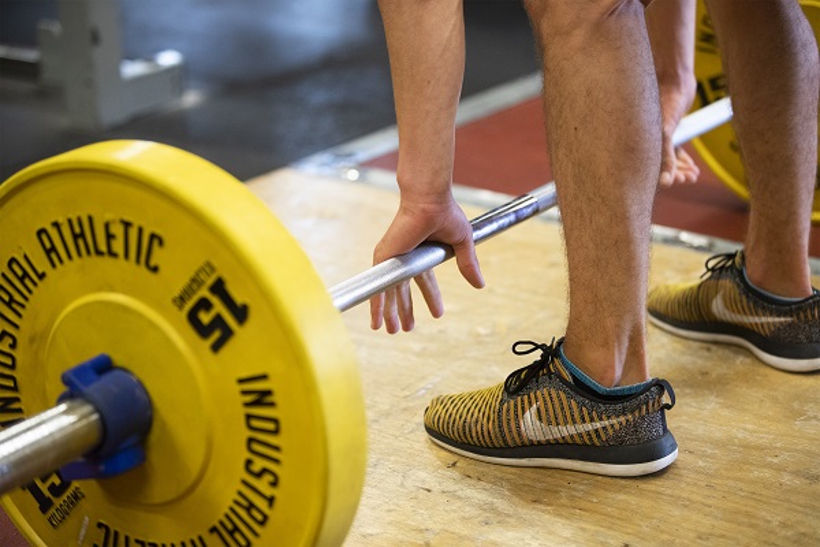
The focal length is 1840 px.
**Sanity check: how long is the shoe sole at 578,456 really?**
close to 29 centimeters

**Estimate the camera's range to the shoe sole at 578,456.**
Around 220 centimeters.

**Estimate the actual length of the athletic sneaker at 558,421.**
About 29 centimeters, I think.

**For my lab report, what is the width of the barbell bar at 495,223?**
Around 3 centimeters across.

